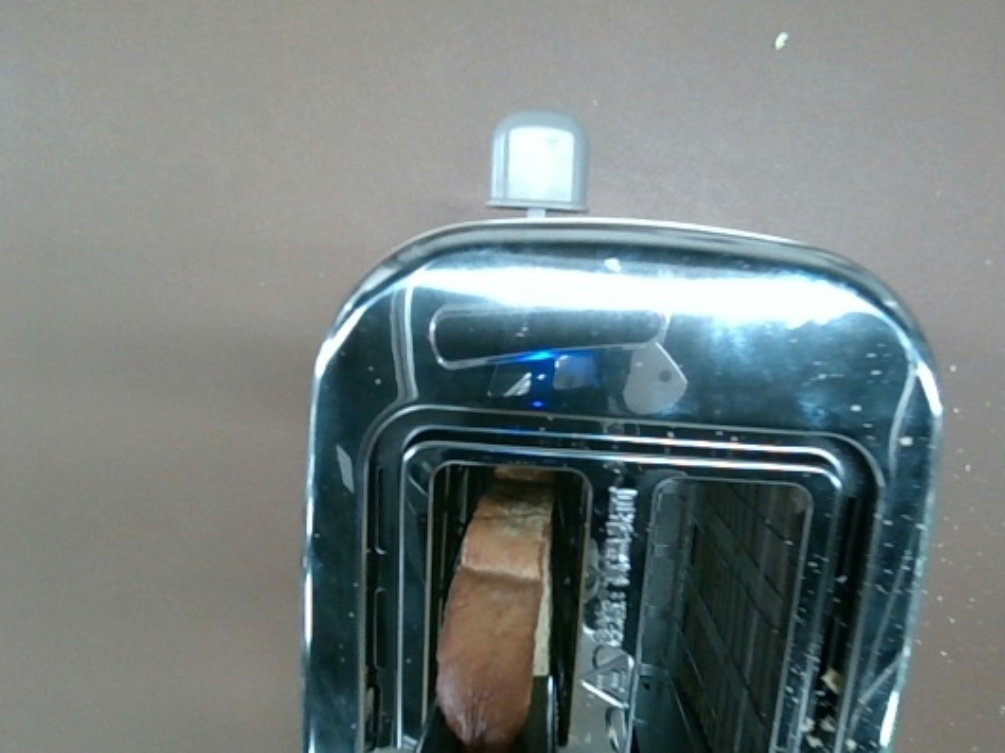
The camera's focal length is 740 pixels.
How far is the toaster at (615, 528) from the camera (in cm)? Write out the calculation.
Physical size: about 14.6 cm
Edges: (307, 493), (923, 564)
Size in the image = sqrt((923 - 307)^2 + (564 - 493)^2) = 620 px
Depth = focal length * physical size / size in the image = 740 * 14.6 / 620 = 17.4 cm
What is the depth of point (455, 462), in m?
0.166
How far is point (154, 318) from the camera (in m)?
0.337
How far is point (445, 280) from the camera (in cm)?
15.6
